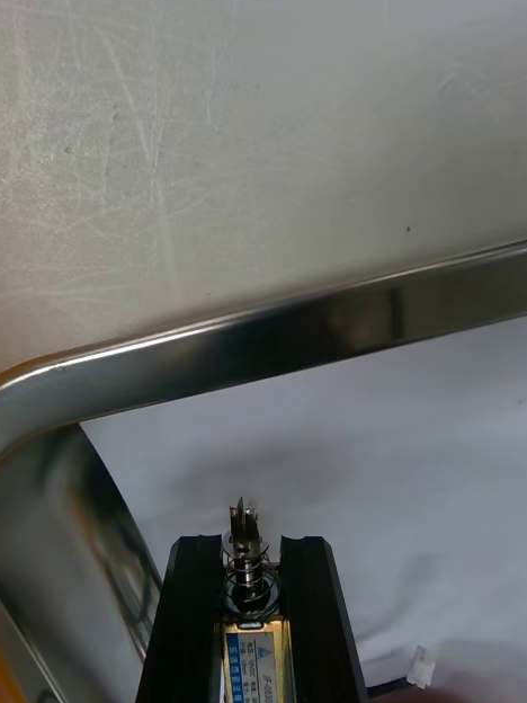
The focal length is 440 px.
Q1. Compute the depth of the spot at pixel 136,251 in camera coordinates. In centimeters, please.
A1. 9.6cm

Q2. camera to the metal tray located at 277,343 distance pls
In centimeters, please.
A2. 7.2cm

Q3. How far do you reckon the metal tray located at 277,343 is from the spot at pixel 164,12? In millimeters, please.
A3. 67mm

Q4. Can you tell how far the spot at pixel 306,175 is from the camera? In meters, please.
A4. 0.092m

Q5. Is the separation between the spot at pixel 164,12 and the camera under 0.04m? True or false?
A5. false

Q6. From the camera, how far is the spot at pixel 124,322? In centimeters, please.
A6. 10.1cm

